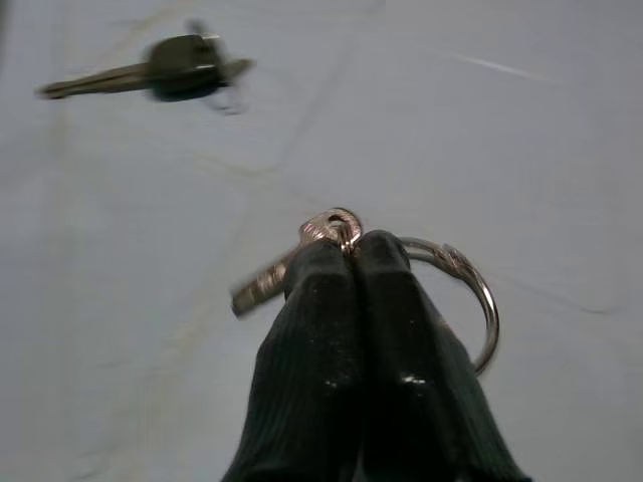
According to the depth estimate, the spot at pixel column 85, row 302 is 105 millimeters from the camera.
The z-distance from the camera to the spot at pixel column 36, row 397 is 90 millimeters.
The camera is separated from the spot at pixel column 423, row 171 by 134 millimeters.
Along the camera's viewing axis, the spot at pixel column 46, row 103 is 162 millimeters out.
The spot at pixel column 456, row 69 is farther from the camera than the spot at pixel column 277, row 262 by 61 millimeters.
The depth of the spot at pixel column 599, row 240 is 116 millimeters.
